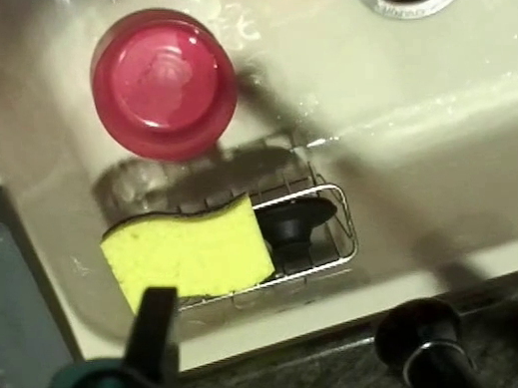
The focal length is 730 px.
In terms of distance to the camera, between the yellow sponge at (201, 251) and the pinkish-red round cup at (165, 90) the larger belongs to the pinkish-red round cup.
